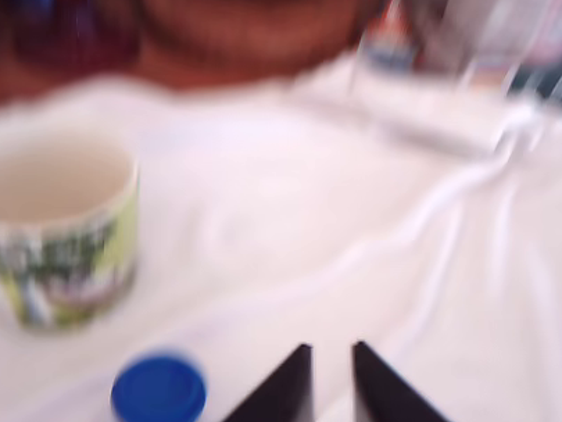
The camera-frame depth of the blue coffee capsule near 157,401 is 254 millimetres.
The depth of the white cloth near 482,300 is 356 millimetres.
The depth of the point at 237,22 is 531 millimetres.
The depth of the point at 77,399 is 287 millimetres.
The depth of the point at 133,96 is 455 millimetres.
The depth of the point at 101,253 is 293 millimetres.
